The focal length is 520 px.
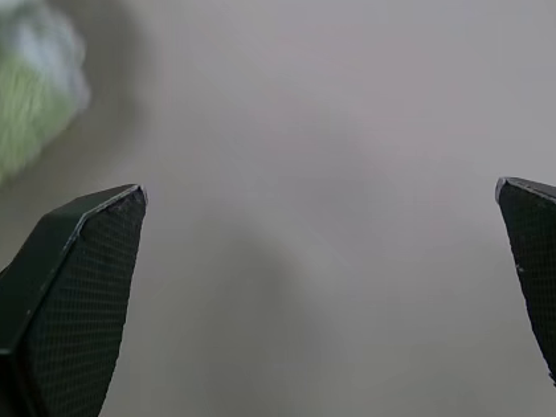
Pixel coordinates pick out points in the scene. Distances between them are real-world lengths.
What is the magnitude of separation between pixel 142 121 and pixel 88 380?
0.099 meters

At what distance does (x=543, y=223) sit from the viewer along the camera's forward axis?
87mm

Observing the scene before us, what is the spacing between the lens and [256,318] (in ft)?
0.430

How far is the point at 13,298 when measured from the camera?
0.063m

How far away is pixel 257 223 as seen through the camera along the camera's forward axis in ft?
0.481

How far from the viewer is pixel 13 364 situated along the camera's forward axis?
58 millimetres

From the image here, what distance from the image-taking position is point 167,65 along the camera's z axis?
177 mm

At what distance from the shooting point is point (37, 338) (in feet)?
0.200

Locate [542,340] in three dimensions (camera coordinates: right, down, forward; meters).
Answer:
(0.044, 0.022, 0.088)

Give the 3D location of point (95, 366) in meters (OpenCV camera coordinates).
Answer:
(-0.027, 0.023, 0.078)

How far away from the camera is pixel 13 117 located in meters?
0.135

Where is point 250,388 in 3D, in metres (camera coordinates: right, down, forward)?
(-0.006, 0.040, 0.119)

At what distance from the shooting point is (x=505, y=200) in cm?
9.9
